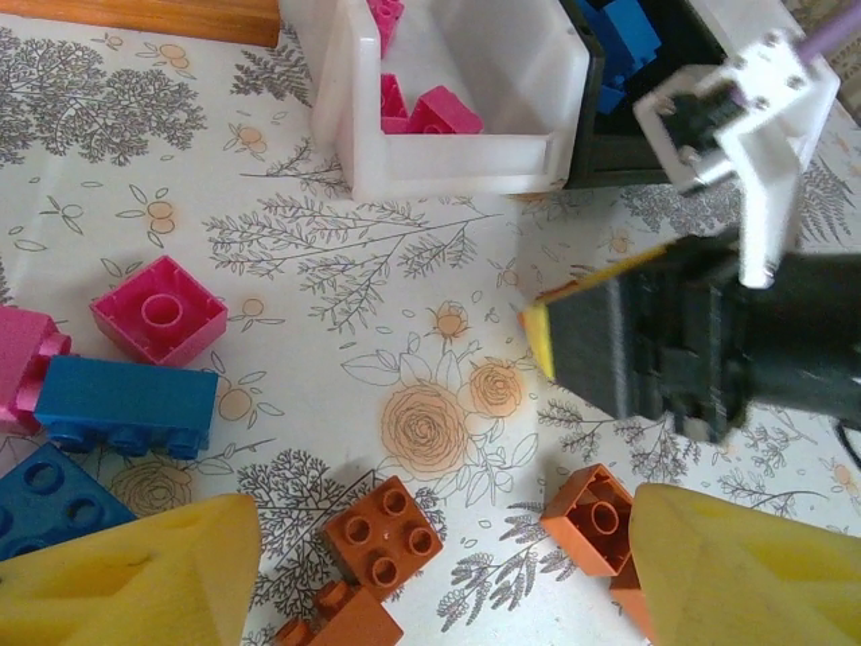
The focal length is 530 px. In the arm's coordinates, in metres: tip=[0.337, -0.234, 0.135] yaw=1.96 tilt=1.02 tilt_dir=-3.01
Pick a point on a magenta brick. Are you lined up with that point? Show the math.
Magenta brick: at (159, 310)
Spot straight below the gripper: (323, 568)
Gap right in the image ≈ -0.072 m
Gap up in the image ≈ 0.081 m
Image right, in the arm's axes = (cos(yaw), sin(yaw)) = (cos(1.96), sin(1.96)) = (-0.379, 0.925)
Image up, in the arm's axes = (-sin(yaw), cos(yaw)) = (-0.925, -0.379)
Move = gap right × image right + gap up × image up = -0.072 × (-0.379, 0.925) + 0.081 × (-0.925, -0.379) = (-0.048, -0.097) m
New position = tip + move = (0.337, -0.234) + (-0.048, -0.097) = (0.289, -0.331) m
Length of the move = √((-0.048)² + (-0.097)²) = 0.108 m
Lined up (within 0.02 m)? 0.108 ≥ 0.02, so no
